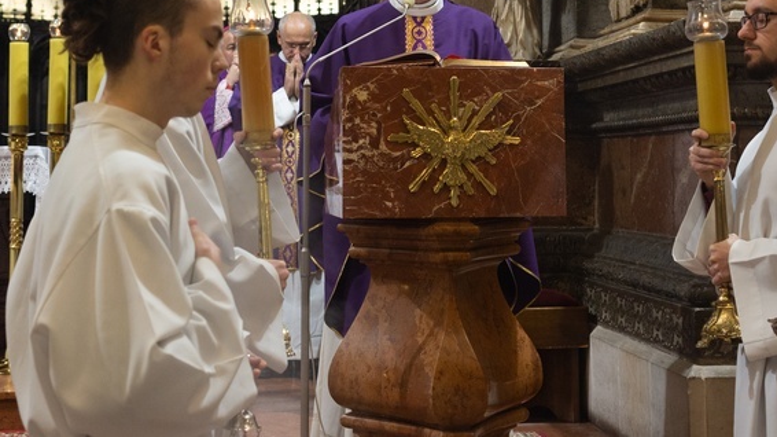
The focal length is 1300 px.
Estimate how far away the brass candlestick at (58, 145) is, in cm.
479.7
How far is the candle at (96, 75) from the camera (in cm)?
427.9
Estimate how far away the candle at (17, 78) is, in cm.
466.0
